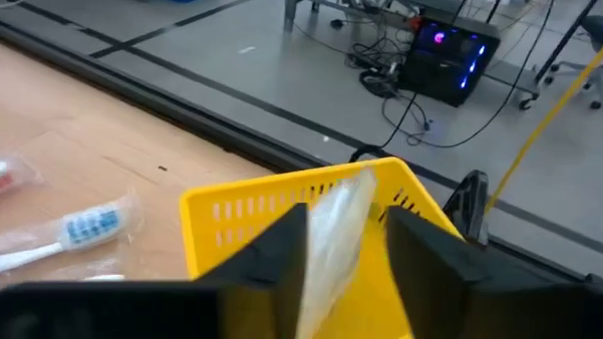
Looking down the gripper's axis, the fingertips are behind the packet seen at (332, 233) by 0.011 metres.
